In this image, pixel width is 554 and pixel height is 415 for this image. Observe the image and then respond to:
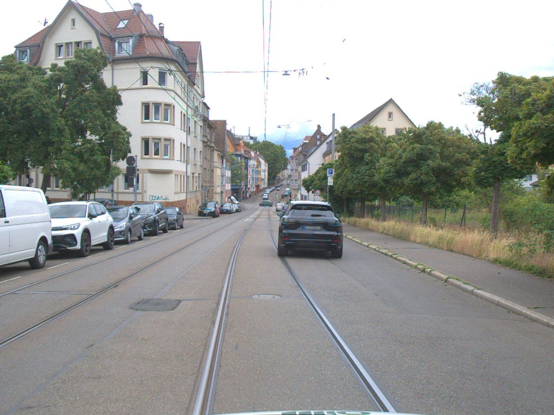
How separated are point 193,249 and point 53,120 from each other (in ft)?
41.8

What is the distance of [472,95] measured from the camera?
18.6 meters

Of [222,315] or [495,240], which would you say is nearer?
[222,315]

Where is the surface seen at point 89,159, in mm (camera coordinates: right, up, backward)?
(-9305, 2274, -28095)

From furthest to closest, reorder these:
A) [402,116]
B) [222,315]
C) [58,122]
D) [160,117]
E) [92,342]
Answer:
[402,116]
[160,117]
[58,122]
[222,315]
[92,342]

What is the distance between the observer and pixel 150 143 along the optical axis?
54.9 m

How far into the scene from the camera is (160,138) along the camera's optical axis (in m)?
55.2

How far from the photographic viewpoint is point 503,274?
42.9 feet

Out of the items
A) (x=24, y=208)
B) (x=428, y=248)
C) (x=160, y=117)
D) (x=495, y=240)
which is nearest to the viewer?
(x=24, y=208)

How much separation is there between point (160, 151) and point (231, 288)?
46.2 m

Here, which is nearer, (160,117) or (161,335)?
(161,335)

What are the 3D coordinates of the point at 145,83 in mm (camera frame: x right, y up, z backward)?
(-14467, 12998, -62024)

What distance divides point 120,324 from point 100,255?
1032 cm

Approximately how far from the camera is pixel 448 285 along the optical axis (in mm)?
12102

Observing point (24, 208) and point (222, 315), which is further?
point (24, 208)

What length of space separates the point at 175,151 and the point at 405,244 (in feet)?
129

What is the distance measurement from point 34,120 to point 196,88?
47.1 metres

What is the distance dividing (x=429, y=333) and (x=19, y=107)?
23.8 metres

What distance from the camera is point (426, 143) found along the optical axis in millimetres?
25176

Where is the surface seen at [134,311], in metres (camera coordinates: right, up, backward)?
(-2.10, -1.46, -8.33)

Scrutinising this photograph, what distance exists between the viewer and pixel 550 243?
48.2 feet

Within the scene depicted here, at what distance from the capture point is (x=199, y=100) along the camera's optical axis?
75.9 m

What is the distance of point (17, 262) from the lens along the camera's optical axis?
12603 mm
